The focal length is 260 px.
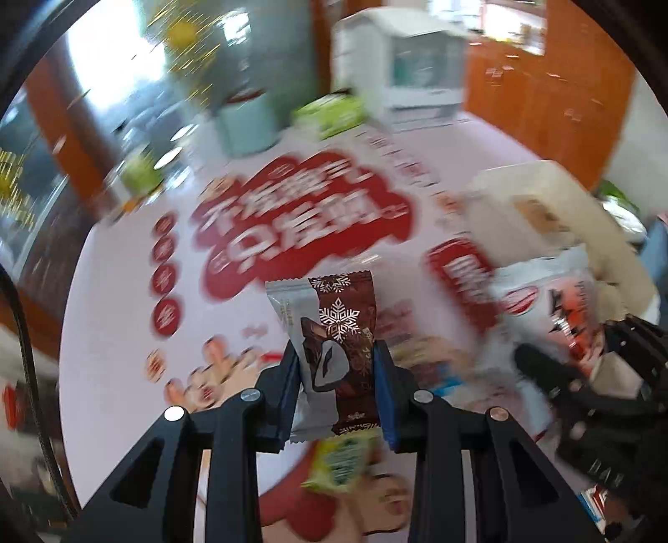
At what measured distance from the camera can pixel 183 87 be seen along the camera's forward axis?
1.207ft

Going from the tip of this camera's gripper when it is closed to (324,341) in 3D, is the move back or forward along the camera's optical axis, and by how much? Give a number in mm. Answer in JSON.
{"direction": "back", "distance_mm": 21}

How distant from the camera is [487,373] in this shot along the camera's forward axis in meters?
0.21

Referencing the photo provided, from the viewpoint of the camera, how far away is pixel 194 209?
39.6 centimetres

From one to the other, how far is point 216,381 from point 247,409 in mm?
204

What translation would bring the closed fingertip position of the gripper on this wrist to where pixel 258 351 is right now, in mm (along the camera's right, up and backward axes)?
(-76, -36, -121)

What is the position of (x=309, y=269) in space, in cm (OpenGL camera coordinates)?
(-2.7, 1.7, -30.3)

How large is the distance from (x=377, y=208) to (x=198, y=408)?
0.34m

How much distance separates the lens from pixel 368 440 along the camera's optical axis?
0.602 feet

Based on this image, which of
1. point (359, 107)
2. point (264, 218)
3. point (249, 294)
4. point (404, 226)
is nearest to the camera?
point (249, 294)

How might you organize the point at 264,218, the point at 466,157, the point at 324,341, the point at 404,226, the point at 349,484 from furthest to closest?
the point at 466,157
the point at 264,218
the point at 404,226
the point at 349,484
the point at 324,341

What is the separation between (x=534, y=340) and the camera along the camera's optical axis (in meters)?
0.10

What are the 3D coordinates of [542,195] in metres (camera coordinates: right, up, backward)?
(0.390, 0.163, -0.335)

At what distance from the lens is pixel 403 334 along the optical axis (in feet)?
0.82

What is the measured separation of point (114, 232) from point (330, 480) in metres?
0.59

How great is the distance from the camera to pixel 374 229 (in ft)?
1.09

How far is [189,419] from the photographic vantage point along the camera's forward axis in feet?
0.20

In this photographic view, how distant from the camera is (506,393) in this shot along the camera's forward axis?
0.20 m

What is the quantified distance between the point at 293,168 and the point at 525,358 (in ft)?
1.46

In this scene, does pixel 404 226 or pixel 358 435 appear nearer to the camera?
pixel 358 435

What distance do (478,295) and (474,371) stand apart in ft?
0.31

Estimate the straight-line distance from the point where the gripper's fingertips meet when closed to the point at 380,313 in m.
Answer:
0.14

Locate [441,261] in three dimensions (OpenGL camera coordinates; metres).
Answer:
(0.134, 0.027, -0.296)

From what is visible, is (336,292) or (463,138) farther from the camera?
(463,138)

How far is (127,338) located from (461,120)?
0.89 metres

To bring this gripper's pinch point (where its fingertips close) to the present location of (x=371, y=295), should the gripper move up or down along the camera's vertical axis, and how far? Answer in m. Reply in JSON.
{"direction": "up", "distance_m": 0.029}
